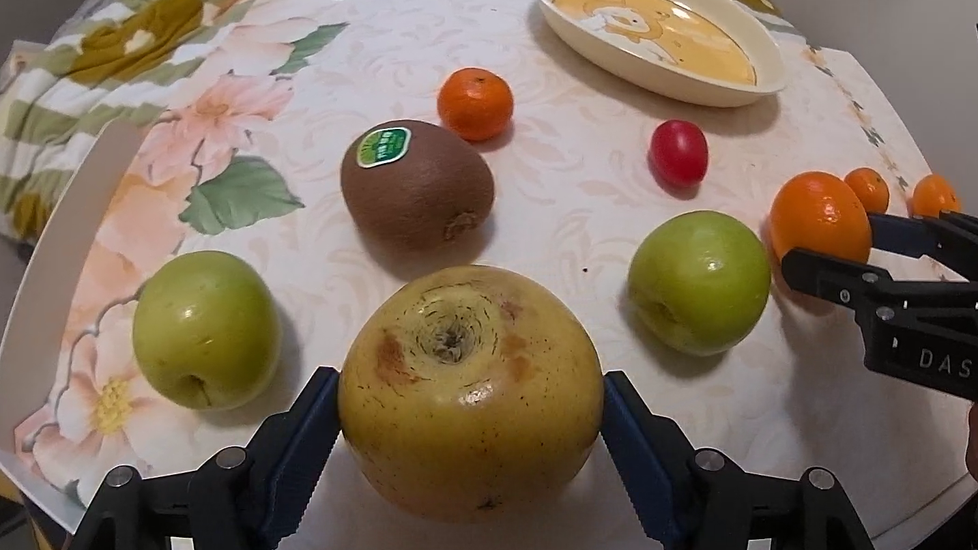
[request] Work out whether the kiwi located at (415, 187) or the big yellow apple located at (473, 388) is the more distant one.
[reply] The kiwi.
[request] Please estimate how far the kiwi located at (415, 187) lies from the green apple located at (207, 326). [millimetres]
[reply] ~80 mm.
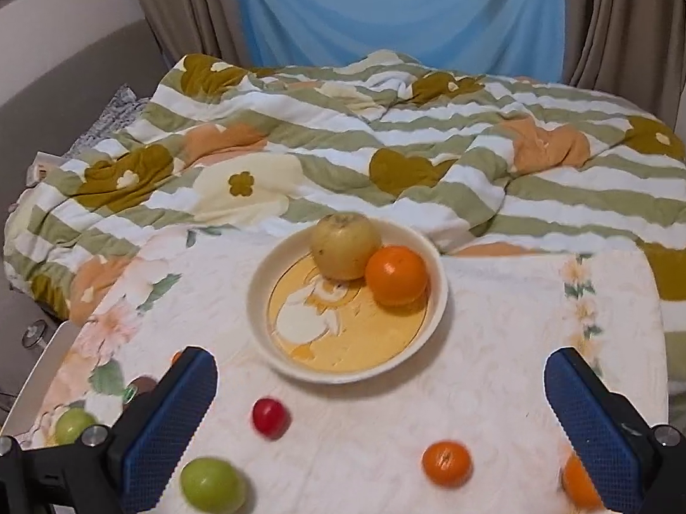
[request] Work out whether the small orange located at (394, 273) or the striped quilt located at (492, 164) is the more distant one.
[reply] The striped quilt.
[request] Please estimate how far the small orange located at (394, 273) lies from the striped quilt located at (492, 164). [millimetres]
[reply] ~504 mm.
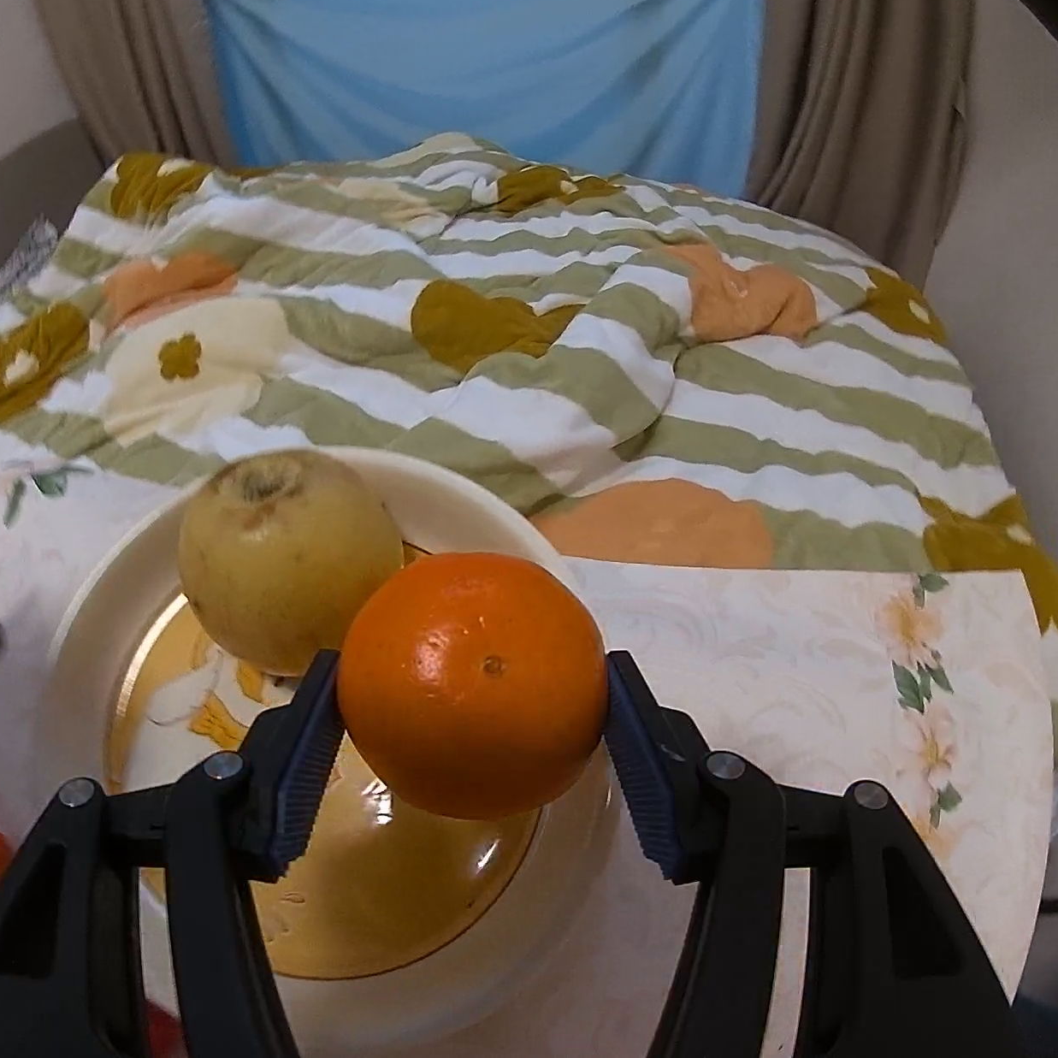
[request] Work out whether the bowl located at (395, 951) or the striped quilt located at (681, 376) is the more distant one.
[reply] The striped quilt.
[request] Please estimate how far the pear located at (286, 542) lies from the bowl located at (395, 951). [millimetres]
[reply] ~125 mm.
